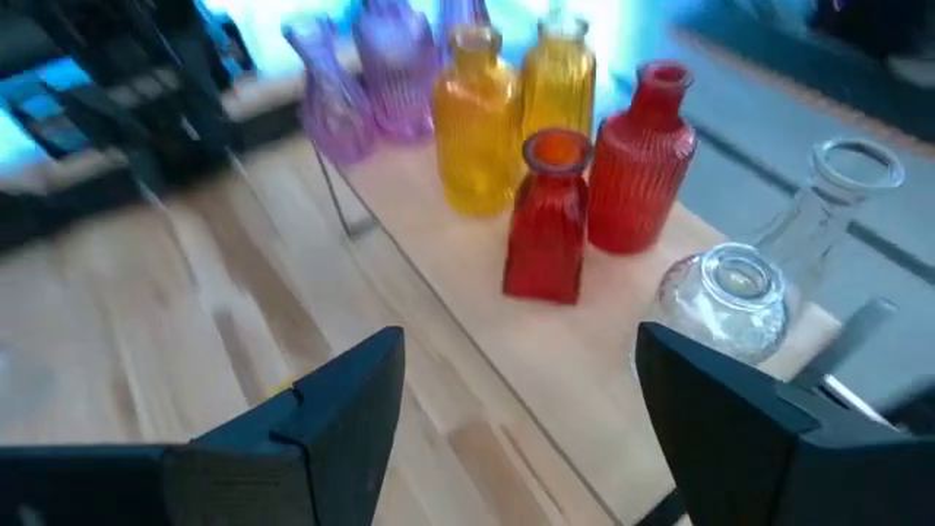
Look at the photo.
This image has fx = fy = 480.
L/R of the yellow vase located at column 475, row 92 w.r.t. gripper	left
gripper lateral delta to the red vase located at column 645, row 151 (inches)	right: 3
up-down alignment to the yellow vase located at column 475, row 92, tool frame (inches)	up: 2
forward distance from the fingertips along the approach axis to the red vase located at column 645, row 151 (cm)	19
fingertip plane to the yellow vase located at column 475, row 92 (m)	0.22
